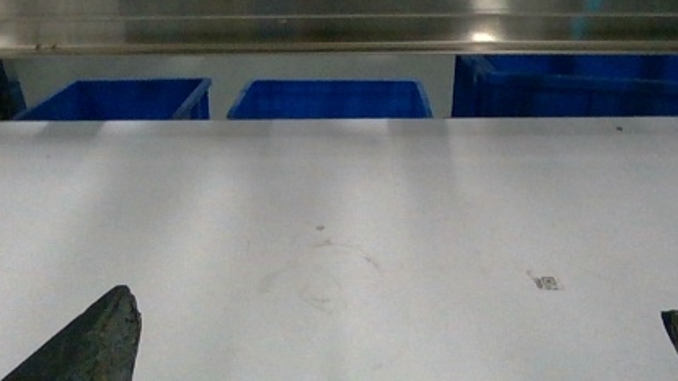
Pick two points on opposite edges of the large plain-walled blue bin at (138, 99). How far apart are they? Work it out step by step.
Physical span ≈ 34.8 cm
Endpoints: (48, 99), (207, 99)
Span in the image = 207 − 48 = 159 px
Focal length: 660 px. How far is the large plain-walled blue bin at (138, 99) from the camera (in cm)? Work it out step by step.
Depth = focal length × physical span ÷ span in the image = 660 × 34.8 ÷ 159 = 144.5 cm
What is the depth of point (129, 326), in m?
0.096
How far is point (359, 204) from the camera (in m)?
0.499
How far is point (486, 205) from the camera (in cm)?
49.8
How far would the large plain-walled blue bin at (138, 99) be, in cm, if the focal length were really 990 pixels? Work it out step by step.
Depth = focal length × physical span ÷ span in the image = 990 × 34.8 ÷ 159 = 216.7 cm
